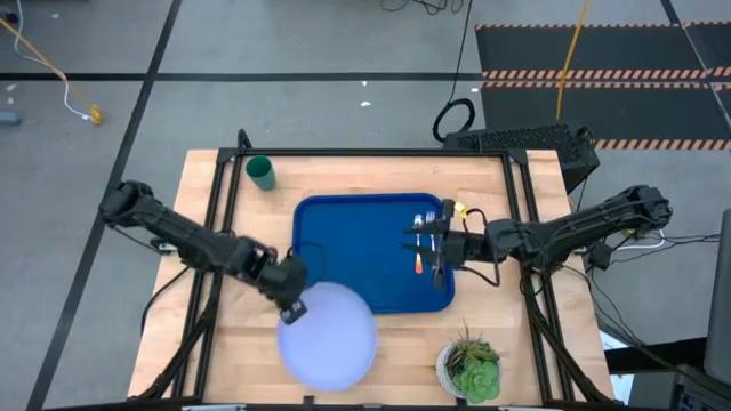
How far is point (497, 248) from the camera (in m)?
0.662
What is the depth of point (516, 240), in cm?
63.4
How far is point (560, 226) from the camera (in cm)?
70.6
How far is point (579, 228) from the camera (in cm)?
69.0
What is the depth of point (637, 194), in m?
0.711
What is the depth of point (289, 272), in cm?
70.2
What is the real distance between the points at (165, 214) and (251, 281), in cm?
19.9
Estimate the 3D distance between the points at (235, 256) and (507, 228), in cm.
49.6
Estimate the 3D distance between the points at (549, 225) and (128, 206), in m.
0.815
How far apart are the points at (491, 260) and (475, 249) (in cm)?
4.5
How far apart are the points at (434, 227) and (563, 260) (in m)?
0.404
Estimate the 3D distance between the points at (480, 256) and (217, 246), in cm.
50.1
